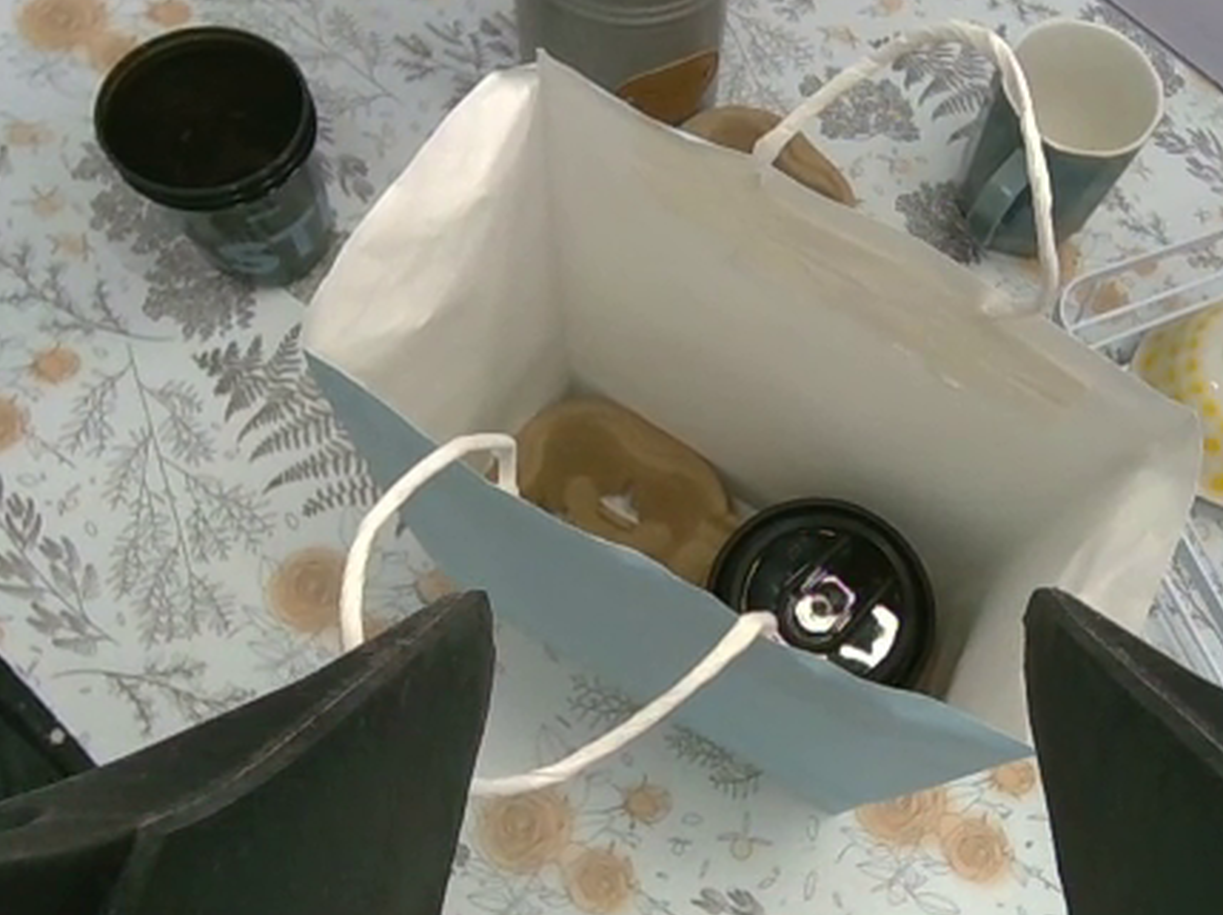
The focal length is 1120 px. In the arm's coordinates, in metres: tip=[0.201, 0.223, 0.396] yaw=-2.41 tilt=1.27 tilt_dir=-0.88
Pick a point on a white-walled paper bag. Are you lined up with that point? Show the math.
White-walled paper bag: at (565, 246)
Where the gripper would land if lowered vertically: (665, 844)
Gap right in the picture: about -0.047 m
Gap up in the picture: about 0.185 m
Picture right, in the arm's axes = (cos(yaw), sin(yaw)) = (cos(-2.41), sin(-2.41)) = (-0.744, -0.668)
Picture up, in the arm's axes = (-sin(yaw), cos(yaw)) = (0.668, -0.744)
Move = gap right * picture right + gap up * picture up = -0.047 * (-0.744, -0.668) + 0.185 * (0.668, -0.744) = (0.159, -0.106) m
Goal = tip + move = (0.201, 0.223) + (0.159, -0.106) = (0.360, 0.117) m
Length of the move = sqrt(0.159^2 + (-0.106)^2) = 0.191 m
Lined up (within 0.02 m)? 0.191 >= 0.02, so no
